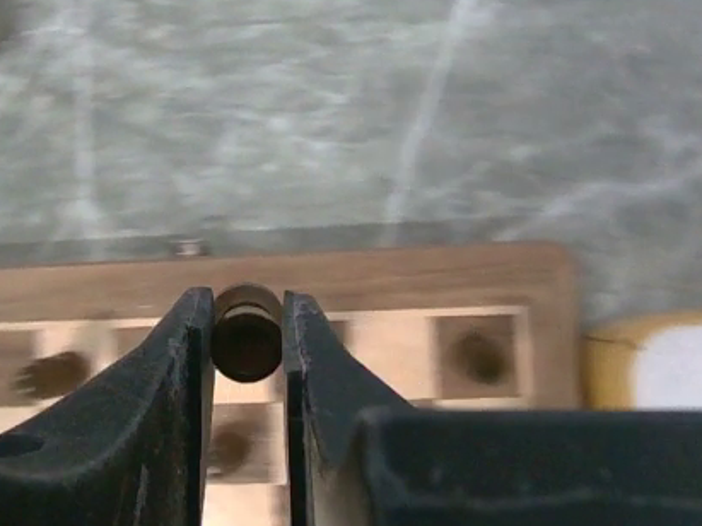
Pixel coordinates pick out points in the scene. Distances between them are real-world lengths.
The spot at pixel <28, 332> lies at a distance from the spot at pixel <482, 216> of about 19 cm.
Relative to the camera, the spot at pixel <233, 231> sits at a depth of 31 cm.
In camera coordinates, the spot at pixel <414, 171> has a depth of 31 cm.
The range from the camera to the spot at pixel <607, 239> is 31 cm.
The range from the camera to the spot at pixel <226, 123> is 31 cm.
